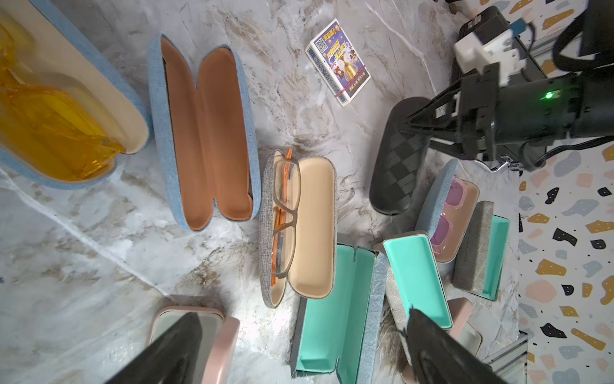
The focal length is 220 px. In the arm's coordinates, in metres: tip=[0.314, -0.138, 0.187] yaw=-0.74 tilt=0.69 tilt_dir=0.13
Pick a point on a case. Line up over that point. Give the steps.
Case: pixel (337, 322)
Spot straight below the gripper: (232, 252)
Offset right in the image ≈ 0.136 m
Offset up in the image ≈ -0.097 m
Image right, in the arm's axes = (cos(yaw), sin(yaw)) = (cos(-0.74), sin(-0.74)) = (0.738, -0.674)
Image up, in the arm's axes = (-sin(yaw), cos(yaw)) = (0.674, 0.738)
Move = offset right × image right + offset up × image up = 0.136 × (0.738, -0.674) + (-0.097) × (0.674, 0.738) = (0.035, -0.163) m
Target = tip + move = (0.314, -0.138) + (0.035, -0.163) = (0.349, -0.301) m
Length of the move = √(0.035² + (-0.163)²) = 0.167 m
Lined up before the move (within 0.02 m)? 0.167 ≥ 0.02, so no
